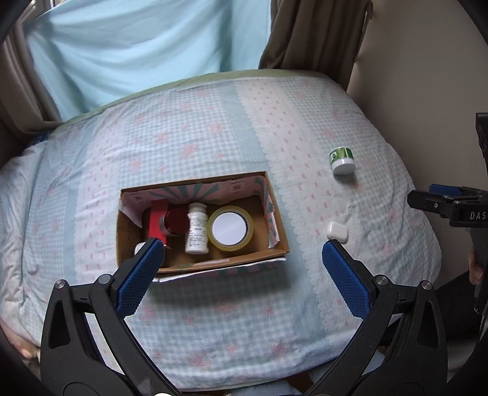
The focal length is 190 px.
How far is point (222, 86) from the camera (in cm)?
65.8
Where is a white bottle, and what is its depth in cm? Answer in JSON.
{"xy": [197, 241], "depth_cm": 35.5}
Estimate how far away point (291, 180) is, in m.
0.480
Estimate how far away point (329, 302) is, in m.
0.328
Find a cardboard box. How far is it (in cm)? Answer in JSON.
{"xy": [249, 191], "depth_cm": 42.9}
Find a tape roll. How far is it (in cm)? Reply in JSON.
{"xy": [229, 226], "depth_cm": 37.8}
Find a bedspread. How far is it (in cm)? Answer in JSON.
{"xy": [222, 332], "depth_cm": 30.1}
